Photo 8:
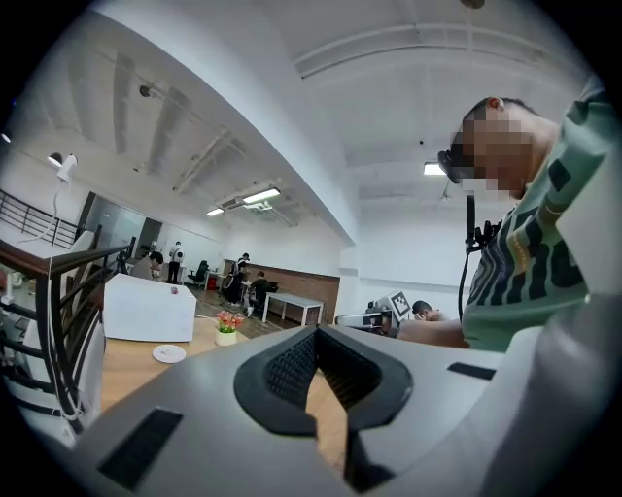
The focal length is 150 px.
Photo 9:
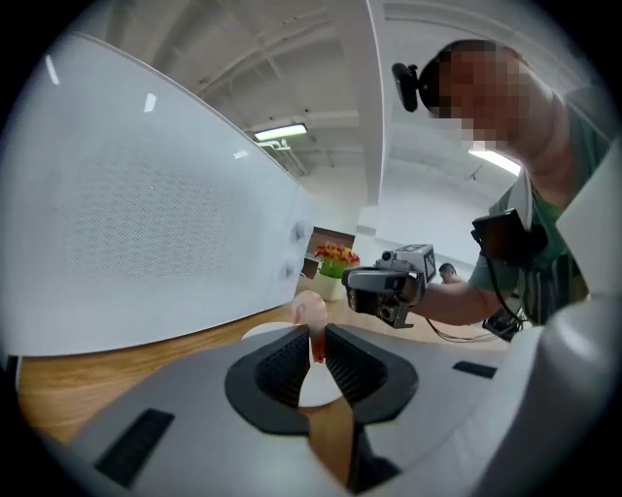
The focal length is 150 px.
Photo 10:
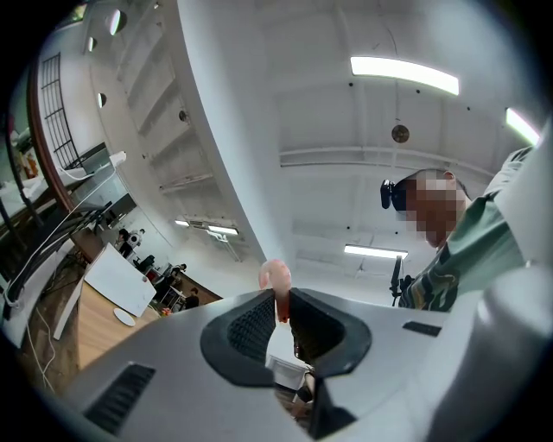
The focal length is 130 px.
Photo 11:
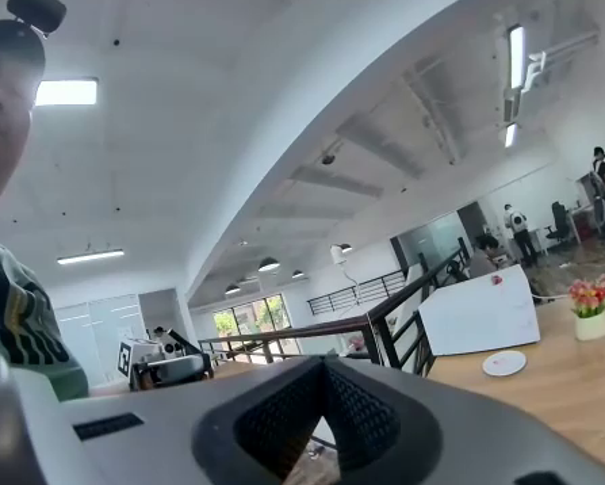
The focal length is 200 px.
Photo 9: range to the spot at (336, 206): 340 centimeters
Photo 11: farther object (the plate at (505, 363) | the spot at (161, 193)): The spot at (161, 193)
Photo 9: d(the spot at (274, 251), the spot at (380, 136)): 161 centimeters
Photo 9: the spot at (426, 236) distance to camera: 257 centimeters
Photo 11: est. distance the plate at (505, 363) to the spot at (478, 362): 12 centimeters
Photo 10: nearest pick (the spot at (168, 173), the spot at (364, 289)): The spot at (364, 289)
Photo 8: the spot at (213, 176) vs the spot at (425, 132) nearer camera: The spot at (425, 132)
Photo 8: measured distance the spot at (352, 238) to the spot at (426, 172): 164 centimeters
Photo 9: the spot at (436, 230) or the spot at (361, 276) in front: The spot at (361, 276)
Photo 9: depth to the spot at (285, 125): 213 centimeters
